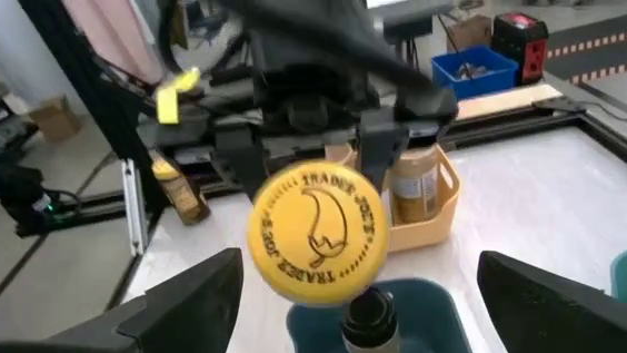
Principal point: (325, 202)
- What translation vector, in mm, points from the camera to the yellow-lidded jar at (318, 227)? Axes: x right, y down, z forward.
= (-4, 9, 124)
